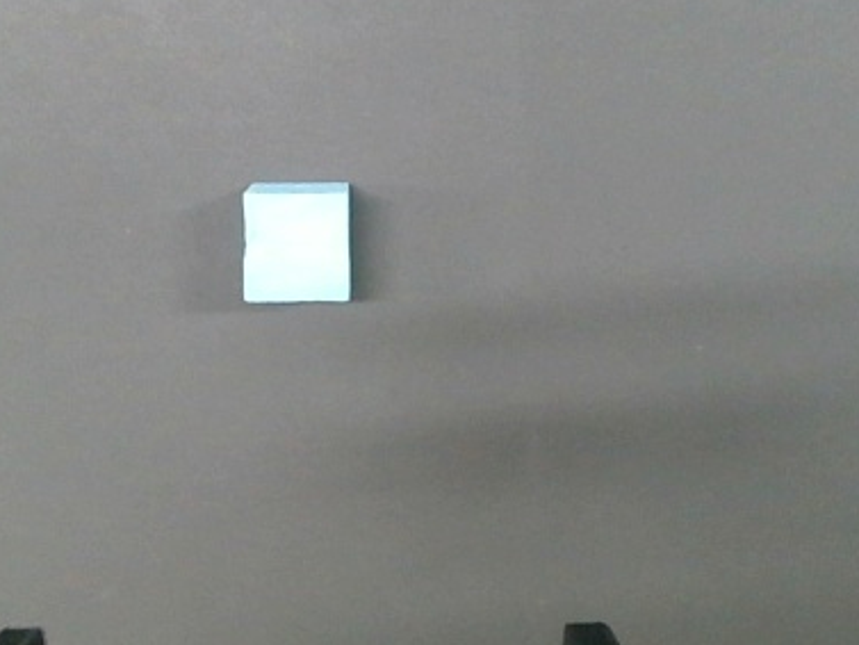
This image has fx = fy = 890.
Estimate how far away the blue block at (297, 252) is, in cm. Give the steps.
True size ≈ 6.6 cm
Endpoints: (297, 183), (297, 301)
Apparent size = 301 - 183 = 118 px
Distance = focal length * true size / apparent size = 890 * 6.6 / 118 = 49.8 cm
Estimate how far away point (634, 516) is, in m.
0.600
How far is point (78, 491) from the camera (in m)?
0.589
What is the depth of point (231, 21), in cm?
51.3
